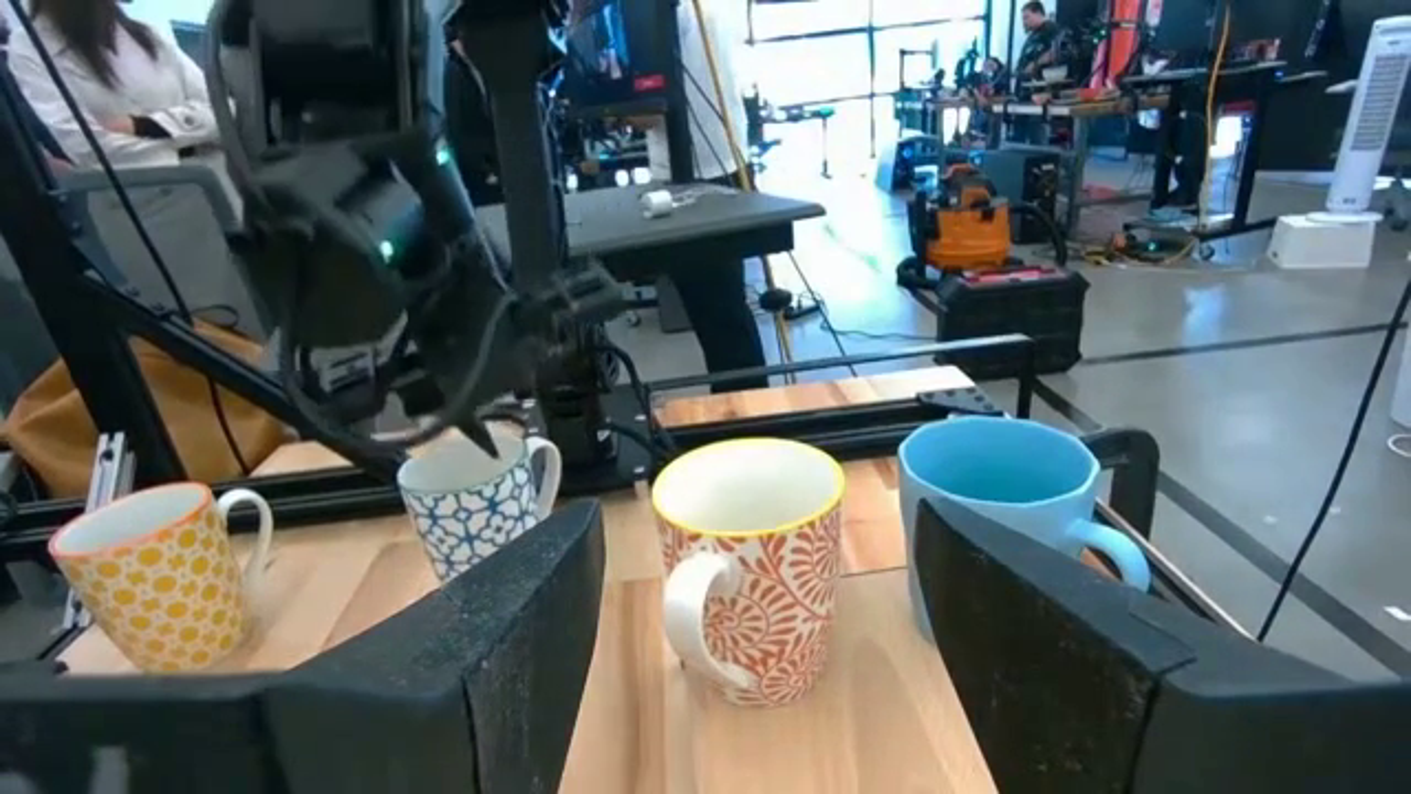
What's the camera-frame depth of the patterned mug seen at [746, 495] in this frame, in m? Roughly 0.344 metres from the viewpoint.
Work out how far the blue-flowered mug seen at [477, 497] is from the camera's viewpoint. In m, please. Estimated at 0.442 metres.
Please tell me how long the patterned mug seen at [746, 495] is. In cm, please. Roughly 12.5 centimetres at its longest.
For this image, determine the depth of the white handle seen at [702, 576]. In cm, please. I'd estimate 28.3 centimetres.
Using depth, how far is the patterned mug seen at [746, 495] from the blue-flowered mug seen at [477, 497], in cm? I'd say 18.9 centimetres.
